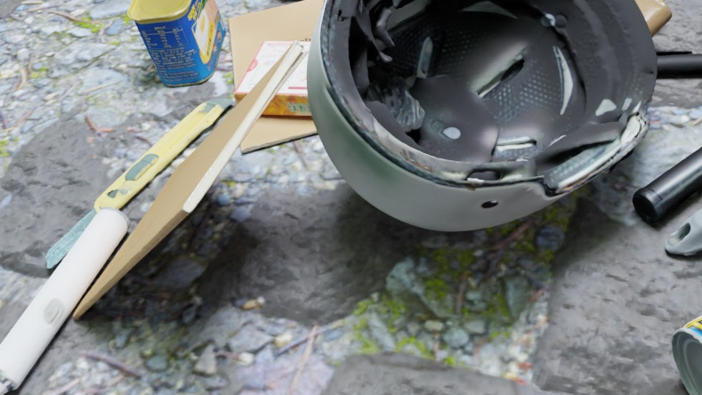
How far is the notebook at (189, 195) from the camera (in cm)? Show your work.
Endpoints: (296, 41), (107, 292)
Real span: about 21.7 cm
Apparent span = sqrt((296 - 107)^2 + (292 - 41)^2) = 314 px
Focal length: about 820 px
Depth = focal length * real span / apparent span = 820 * 21.7 / 314 = 56.7 cm
